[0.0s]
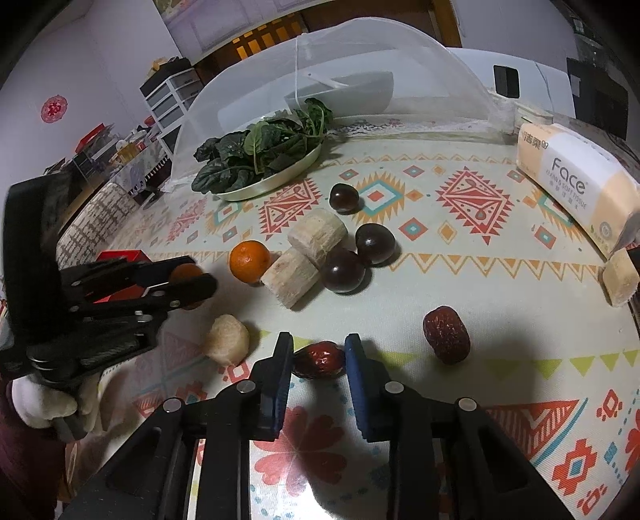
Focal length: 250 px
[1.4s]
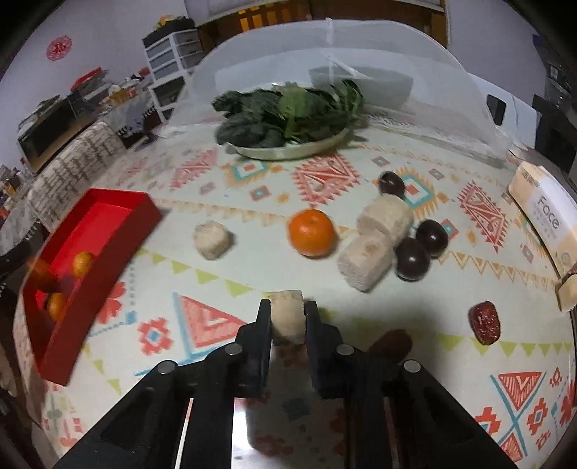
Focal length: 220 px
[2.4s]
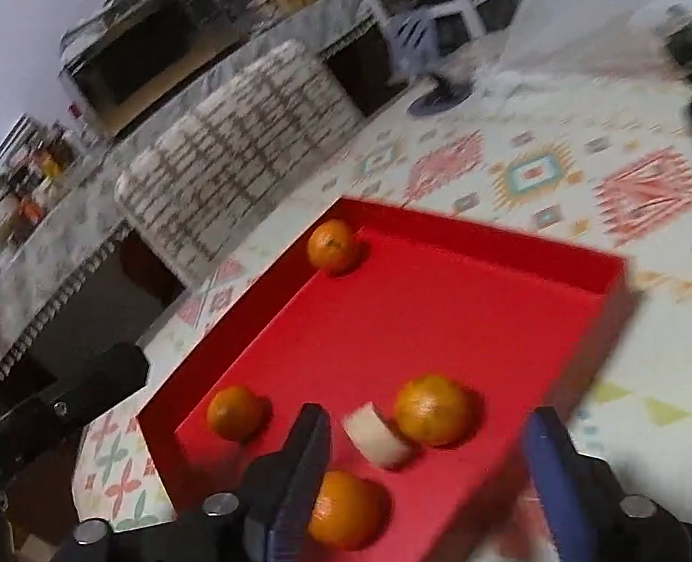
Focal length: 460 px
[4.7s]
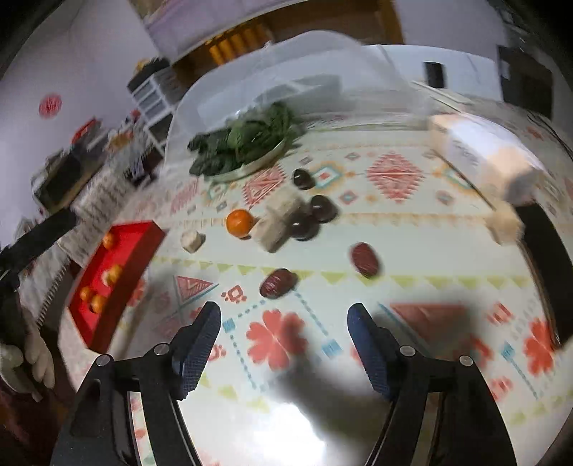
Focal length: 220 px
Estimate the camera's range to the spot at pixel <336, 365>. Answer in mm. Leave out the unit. 140
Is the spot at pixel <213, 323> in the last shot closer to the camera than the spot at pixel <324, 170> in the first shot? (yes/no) Yes.
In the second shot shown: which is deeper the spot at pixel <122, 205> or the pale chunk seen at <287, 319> spot at pixel <122, 205>
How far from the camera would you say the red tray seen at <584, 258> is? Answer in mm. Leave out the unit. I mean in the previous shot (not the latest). 199
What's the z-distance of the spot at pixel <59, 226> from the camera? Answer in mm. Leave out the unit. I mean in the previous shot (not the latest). 1042
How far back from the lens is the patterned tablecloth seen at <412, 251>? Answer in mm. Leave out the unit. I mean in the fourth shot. 170
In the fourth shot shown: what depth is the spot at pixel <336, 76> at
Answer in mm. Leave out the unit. 317
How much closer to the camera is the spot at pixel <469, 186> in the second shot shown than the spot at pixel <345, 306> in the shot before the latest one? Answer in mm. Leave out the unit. 130
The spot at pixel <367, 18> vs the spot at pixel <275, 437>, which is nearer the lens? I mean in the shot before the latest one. spot at pixel <275, 437>
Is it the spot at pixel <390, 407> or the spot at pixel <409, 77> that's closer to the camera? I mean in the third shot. spot at pixel <390, 407>
